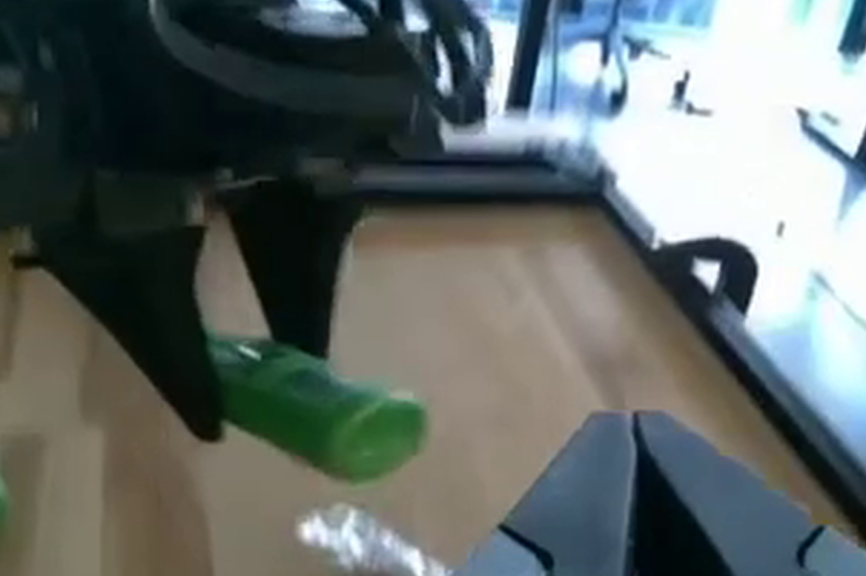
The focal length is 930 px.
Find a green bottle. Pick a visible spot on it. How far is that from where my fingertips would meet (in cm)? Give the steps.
Where the fingertips would meet: pixel (645, 440), depth ≈ 10.9 cm
Green bottle: pixel (336, 422), depth ≈ 26.8 cm
Ahead = object depth - fingertip depth = 26.8 - 10.9 = 15.9 cm
Right of the fingertips ≈ -7.4 cm
Down from the fingertips ≈ 2.2 cm
Straight-line distance = √(ahead² + right² + down²) = √(15.9² + (-7.4)² + 2.2²) = 17.7 cm
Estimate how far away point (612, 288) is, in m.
0.661
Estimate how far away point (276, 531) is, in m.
0.418
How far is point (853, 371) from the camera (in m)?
2.230
